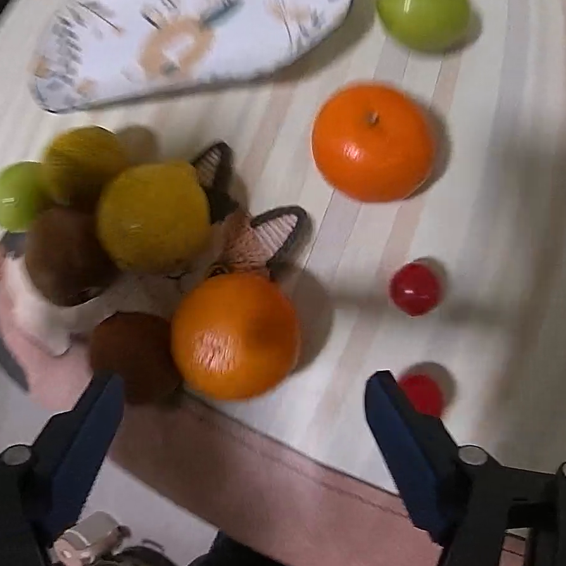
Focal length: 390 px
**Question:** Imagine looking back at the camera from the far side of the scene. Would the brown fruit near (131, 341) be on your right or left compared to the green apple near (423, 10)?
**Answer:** right

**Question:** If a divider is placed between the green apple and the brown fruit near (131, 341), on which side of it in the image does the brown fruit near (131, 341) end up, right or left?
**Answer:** left

